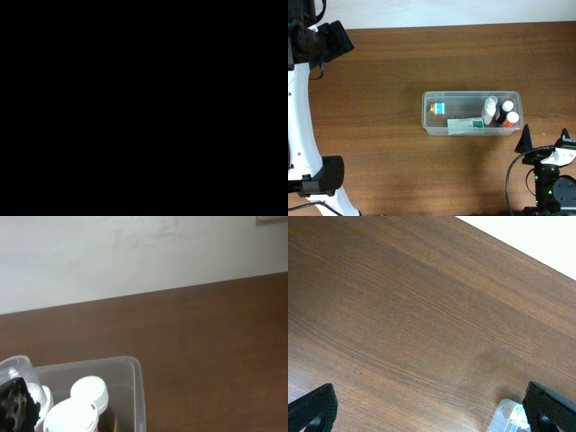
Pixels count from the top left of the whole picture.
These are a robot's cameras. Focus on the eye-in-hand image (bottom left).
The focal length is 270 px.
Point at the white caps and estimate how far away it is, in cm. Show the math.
Location: (90, 392)
Opposite edges: (76, 381), (108, 401)
Span in the image = √((108 - 76)² + (401 - 381)²) = 38 px
Actual span ≈ 3.3 cm
Depth = focal length × actual span / span in the image = 270 × 3.3 / 38 = 23.4 cm
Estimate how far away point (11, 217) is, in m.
0.547
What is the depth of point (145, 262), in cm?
62.4
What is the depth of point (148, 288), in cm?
65.5
